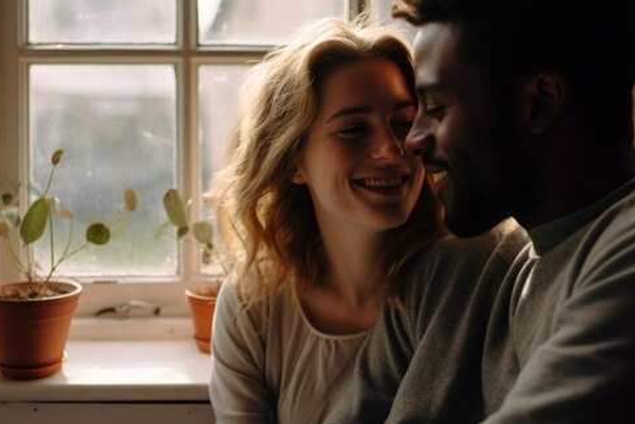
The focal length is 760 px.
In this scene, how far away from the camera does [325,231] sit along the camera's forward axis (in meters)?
1.32

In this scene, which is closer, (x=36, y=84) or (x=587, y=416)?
(x=587, y=416)

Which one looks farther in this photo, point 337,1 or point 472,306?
point 337,1

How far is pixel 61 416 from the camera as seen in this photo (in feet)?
4.55

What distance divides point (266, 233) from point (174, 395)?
34cm

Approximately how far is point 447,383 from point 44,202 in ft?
2.69

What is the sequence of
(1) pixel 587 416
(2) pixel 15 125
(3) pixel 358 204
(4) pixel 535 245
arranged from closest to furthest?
(1) pixel 587 416 → (4) pixel 535 245 → (3) pixel 358 204 → (2) pixel 15 125

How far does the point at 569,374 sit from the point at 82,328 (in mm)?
1188

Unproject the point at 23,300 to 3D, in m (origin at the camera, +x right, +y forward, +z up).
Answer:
(-0.52, 1.35, -0.16)

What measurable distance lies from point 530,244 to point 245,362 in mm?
530

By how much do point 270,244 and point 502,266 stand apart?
46 cm

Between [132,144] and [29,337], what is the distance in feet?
1.46

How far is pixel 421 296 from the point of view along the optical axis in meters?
1.13

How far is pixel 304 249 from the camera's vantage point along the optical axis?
1.37 metres

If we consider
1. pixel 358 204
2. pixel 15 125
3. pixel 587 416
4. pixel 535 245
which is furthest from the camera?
pixel 15 125

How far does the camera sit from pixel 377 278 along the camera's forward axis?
1.23m

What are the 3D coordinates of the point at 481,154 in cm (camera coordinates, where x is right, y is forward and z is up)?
(18, 84, 6)

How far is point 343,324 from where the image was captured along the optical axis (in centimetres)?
129

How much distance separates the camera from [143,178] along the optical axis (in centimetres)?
160

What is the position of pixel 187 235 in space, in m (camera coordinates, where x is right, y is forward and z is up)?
(-0.27, 1.57, -0.05)

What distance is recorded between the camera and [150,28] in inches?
61.5

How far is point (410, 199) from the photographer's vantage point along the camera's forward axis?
3.83ft

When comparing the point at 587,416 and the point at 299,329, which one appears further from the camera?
the point at 299,329
